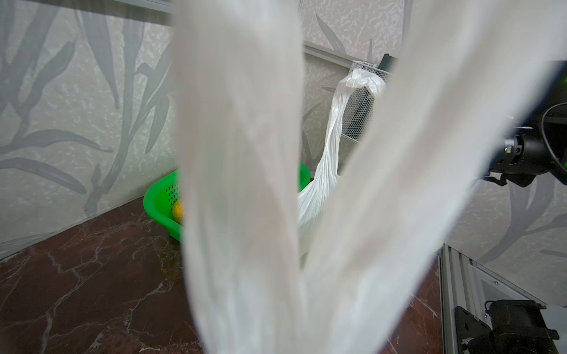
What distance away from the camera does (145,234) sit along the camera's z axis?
0.422 m

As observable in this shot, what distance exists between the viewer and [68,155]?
1.200ft

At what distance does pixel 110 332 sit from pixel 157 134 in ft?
1.221

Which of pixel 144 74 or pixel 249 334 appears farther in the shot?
pixel 144 74

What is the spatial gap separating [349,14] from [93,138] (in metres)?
0.703

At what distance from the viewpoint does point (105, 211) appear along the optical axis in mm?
456

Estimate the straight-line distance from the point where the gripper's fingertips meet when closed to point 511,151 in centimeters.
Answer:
32.3

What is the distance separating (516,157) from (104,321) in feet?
1.997

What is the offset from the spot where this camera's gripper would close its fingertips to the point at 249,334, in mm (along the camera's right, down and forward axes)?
(-16, 24, 4)

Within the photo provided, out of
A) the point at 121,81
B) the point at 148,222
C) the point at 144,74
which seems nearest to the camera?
the point at 121,81

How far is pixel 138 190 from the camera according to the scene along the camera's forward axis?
19.98 inches

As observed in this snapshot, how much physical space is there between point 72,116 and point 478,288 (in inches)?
38.99

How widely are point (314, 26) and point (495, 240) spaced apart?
2.638ft

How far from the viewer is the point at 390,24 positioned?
1.760ft

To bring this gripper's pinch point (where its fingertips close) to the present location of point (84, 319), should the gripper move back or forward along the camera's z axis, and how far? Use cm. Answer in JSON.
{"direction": "forward", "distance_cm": 20.4}

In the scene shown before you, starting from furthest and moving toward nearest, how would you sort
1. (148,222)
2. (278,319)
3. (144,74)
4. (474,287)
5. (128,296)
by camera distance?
1. (474,287)
2. (148,222)
3. (144,74)
4. (128,296)
5. (278,319)

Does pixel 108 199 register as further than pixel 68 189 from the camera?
Yes

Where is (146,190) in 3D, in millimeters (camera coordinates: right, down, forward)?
(-360, 36, 525)

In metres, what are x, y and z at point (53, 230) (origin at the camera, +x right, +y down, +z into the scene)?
(-0.448, 0.100, 0.388)

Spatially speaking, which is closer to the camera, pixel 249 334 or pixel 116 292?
pixel 249 334

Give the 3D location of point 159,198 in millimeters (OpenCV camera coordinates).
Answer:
(-247, 42, 399)

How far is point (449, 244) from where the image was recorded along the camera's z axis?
0.636 metres

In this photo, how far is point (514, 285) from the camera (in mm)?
575

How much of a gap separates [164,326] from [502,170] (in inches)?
20.67

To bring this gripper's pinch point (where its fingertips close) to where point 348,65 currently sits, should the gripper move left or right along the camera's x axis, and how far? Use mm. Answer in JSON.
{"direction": "right", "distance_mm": 201}

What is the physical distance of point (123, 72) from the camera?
0.378 metres

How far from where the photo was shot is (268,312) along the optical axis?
7.1cm
